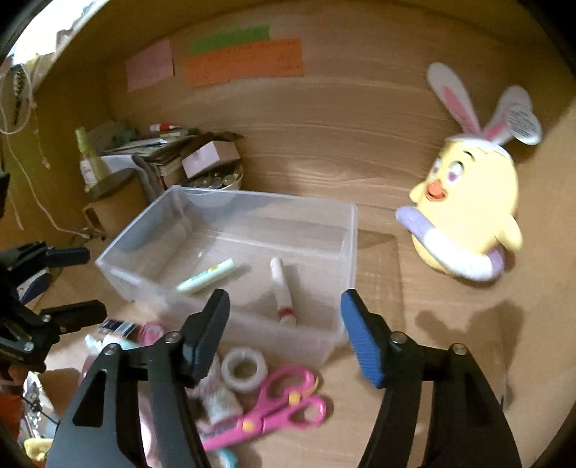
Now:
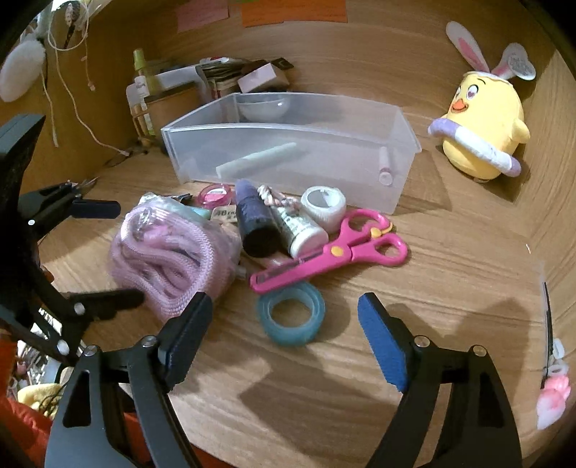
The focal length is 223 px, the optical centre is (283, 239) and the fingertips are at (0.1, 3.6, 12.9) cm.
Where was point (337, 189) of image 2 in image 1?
[258, 354]
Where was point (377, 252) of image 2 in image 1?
[290, 421]
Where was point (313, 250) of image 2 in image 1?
[228, 422]
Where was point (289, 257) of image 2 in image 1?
[209, 424]
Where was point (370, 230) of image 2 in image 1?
[288, 396]
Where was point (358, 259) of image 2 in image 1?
[270, 430]
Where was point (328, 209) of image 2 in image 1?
[247, 378]
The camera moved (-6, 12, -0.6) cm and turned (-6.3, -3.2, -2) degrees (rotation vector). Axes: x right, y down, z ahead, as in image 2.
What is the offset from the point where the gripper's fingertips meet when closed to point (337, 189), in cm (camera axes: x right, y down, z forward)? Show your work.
Match in image 1: (258, 354)
Lens distortion: too large to triangulate
Depth ≈ 18.6 cm
Right of the camera ≈ 4.7 cm
Down from the camera ≈ -4.3 cm
From the fingertips = (right, down, depth) - fingertips = (4.7, -4.3, 18.6) - (0.1, 3.6, 12.9) = (4.6, -7.9, 5.7) cm
Is that point where the fingertips would close? no
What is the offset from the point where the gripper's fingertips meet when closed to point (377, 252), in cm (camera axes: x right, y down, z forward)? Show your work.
Match in image 1: (290, 421)
Lens distortion: too large to triangulate
Depth ≈ 15.4 cm
Right of the camera ≈ 6.9 cm
Down from the camera ≈ 1.0 cm
From the fingertips = (right, down, depth) - fingertips = (6.9, 1.0, 15.4) - (0.1, 3.6, 12.9) = (6.8, -2.6, 2.5) cm
Is that point where the fingertips would close? no
